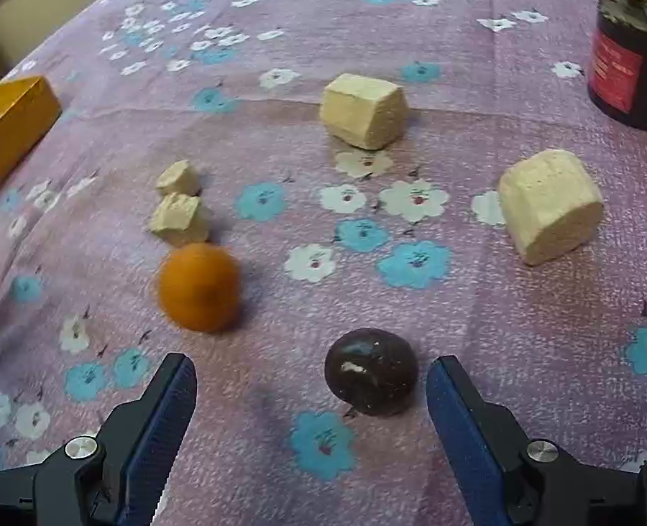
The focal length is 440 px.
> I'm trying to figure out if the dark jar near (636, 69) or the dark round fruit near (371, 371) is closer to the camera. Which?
The dark round fruit.
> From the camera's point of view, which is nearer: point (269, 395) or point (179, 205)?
Point (269, 395).
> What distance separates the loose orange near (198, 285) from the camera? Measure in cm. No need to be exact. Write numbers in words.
Fifteen centimetres.
